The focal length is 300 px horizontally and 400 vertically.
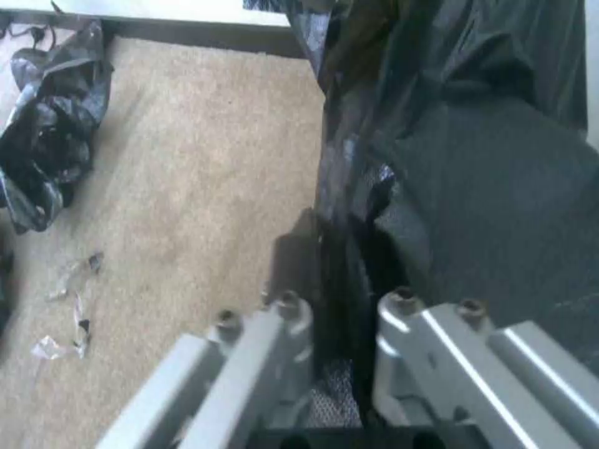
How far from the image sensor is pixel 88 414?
50.0 cm

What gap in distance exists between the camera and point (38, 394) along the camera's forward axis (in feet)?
1.820

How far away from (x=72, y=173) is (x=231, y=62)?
0.413 m

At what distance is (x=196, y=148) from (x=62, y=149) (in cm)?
32.0

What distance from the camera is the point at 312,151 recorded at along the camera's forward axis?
1.726 ft

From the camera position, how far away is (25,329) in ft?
2.043

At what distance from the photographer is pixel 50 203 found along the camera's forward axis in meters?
0.639

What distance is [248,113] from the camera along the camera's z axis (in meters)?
0.605

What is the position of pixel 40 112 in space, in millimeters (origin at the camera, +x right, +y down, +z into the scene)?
(-530, -173, 620)

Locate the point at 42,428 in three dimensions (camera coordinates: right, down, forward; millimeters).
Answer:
(-447, 266, 527)

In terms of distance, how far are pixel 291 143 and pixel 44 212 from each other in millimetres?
530

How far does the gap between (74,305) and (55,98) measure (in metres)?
0.337

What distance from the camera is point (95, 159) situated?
28.68 inches

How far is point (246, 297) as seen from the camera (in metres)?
0.477

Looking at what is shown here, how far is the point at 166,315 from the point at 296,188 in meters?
0.270

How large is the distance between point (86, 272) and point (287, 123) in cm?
46.4

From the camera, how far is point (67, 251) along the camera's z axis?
25.78 inches

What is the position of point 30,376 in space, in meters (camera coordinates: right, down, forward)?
(-0.512, 0.219, 0.577)
